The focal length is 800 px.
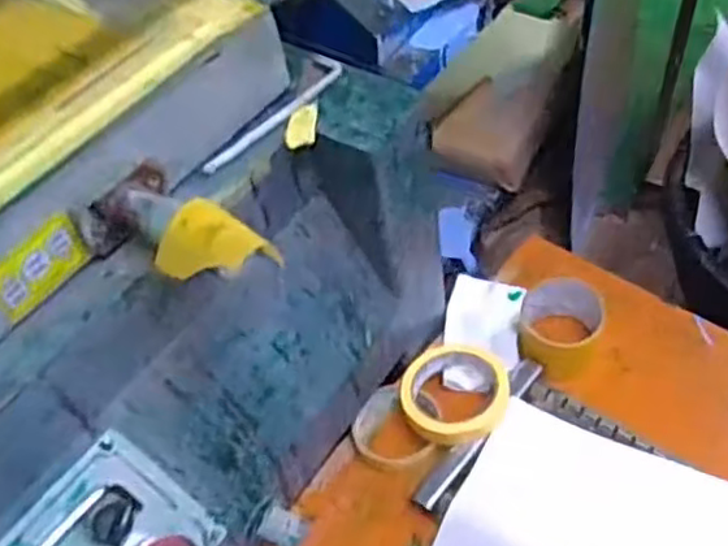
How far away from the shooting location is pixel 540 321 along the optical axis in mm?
778

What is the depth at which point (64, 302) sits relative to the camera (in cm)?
53.1

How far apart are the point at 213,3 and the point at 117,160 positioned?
141mm

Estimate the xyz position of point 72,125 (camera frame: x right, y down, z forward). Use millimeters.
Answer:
(-169, -86, 535)

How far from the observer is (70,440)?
21.24 inches

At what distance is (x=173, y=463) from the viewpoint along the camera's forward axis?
0.582 metres

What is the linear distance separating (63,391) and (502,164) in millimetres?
1213

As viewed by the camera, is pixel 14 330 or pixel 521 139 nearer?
pixel 14 330

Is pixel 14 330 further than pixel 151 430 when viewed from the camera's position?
No

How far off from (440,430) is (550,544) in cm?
14.4

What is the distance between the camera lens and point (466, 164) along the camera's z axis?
158.8 centimetres

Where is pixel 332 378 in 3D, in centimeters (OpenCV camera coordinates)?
(-2.4, 8.9, 67.5)

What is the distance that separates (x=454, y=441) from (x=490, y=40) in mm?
1397

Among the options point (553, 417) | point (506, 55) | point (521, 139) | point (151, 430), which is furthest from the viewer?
point (506, 55)

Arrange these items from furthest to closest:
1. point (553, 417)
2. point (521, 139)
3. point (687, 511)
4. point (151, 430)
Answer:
point (521, 139) > point (553, 417) > point (687, 511) > point (151, 430)

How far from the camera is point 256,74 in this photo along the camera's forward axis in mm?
609

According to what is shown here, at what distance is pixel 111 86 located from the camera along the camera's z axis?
0.552 metres

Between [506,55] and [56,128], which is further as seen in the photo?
[506,55]

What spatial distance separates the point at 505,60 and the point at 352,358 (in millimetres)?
1397

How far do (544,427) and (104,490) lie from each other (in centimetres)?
36.6

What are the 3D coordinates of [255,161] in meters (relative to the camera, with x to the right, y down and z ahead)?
(-0.072, -0.077, 0.598)

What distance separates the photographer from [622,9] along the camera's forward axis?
1.591m

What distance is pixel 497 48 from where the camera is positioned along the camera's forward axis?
1916mm
